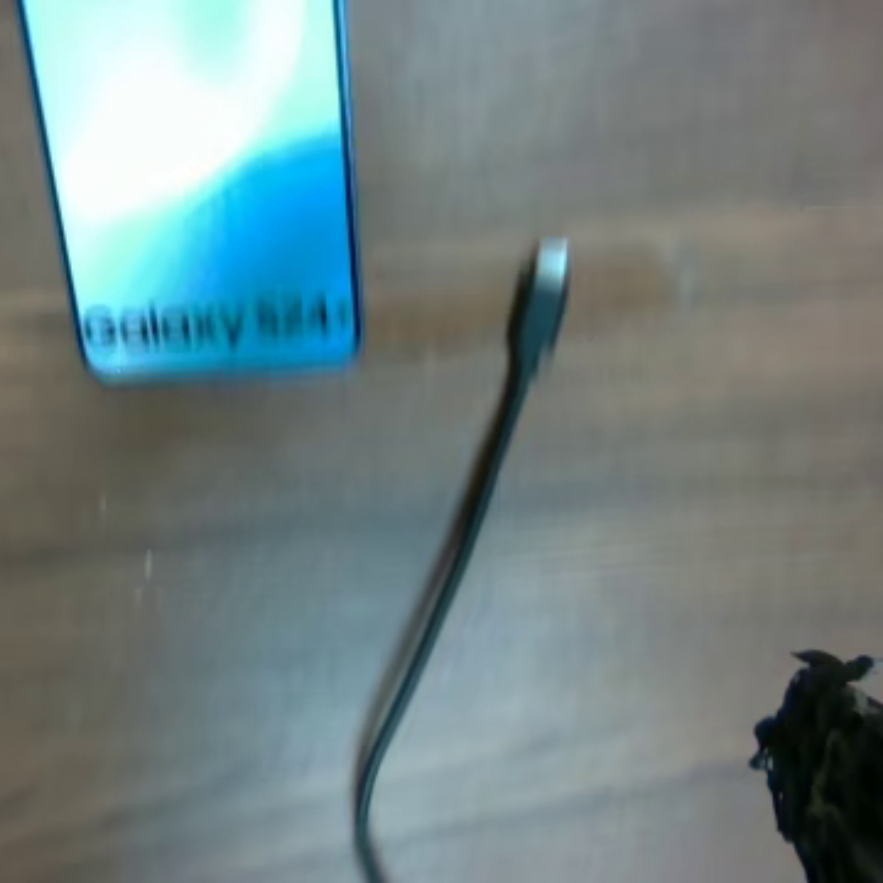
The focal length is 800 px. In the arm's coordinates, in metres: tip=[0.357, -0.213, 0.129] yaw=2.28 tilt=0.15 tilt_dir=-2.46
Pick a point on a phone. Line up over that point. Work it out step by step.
Phone: at (190, 87)
Going straight down, the gripper lands at: (338, 418)
Error right in the image ≈ -0.036 m
Error up in the image ≈ 0.085 m
Image right, in the arm's axes = (cos(yaw), sin(yaw)) = (cos(2.28), sin(2.28)) = (-0.651, 0.759)
Image up, in the arm's axes = (-sin(yaw), cos(yaw)) = (-0.759, -0.651)
Move = error right × image right + error up × image up = -0.036 × (-0.651, 0.759) + 0.085 × (-0.759, -0.651) = (-0.041, -0.083) m
Target = tip + move = (0.357, -0.213) + (-0.041, -0.083) = (0.316, -0.296) m
Length of the move = √((-0.041)² + (-0.083)²) = 0.093 m
Lined up already (within 0.02 m)? 0.093 ≥ 0.02, so no
